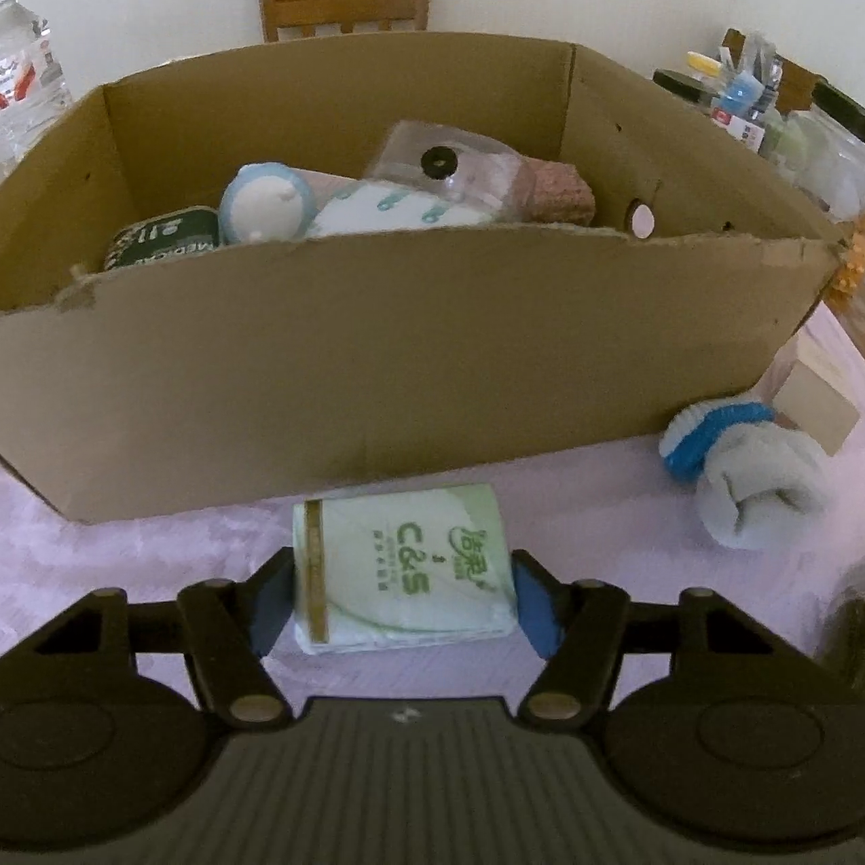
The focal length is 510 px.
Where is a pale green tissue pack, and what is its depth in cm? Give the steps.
Pixel: (412, 569)
Edge pixels: (297, 580), (509, 559)
Size in the image = √((509 - 297)² + (580 - 559)²) = 213 px
Physical size ≈ 5.9 cm
Distance = focal length × physical size / size in the image = 510 × 5.9 / 213 = 14.1 cm
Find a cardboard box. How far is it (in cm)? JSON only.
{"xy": [235, 373], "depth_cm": 11.1}
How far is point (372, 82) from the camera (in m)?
0.23
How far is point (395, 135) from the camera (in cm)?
18.4
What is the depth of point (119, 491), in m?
0.15
